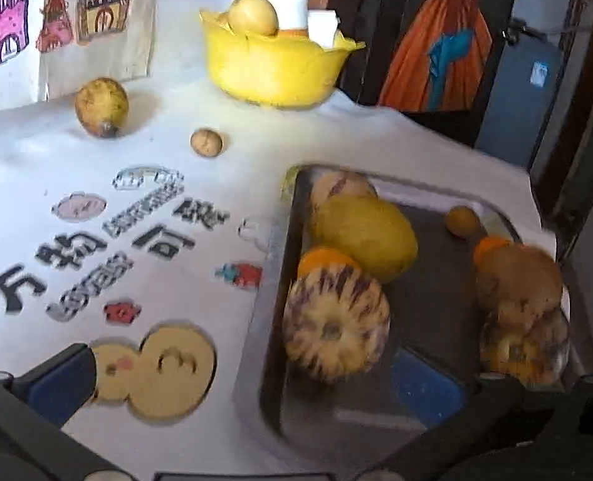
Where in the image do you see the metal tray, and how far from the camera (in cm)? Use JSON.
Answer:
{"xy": [440, 341], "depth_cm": 25.8}

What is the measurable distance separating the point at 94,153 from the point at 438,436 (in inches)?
14.61

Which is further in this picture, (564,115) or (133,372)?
(564,115)

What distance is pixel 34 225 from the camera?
26.4 centimetres

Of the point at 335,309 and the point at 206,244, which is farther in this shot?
the point at 206,244

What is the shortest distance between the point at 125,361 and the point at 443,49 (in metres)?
1.14

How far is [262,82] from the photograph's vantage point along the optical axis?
0.53 meters

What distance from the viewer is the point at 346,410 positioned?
0.664ft

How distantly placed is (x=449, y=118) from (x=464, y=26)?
0.944 feet

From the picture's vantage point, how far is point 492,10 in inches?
46.87

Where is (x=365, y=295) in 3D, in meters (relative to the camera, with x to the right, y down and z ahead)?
(0.030, 0.024, 0.199)

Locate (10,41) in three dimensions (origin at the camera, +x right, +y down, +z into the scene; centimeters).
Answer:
(-22.9, -16.5, 30.2)

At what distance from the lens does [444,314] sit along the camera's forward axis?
0.28 meters

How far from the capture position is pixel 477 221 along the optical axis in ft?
1.20

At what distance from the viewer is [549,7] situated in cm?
192.3

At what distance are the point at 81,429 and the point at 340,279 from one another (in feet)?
0.41

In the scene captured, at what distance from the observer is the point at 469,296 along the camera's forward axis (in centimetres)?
30.3

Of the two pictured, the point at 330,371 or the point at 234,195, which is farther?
the point at 234,195
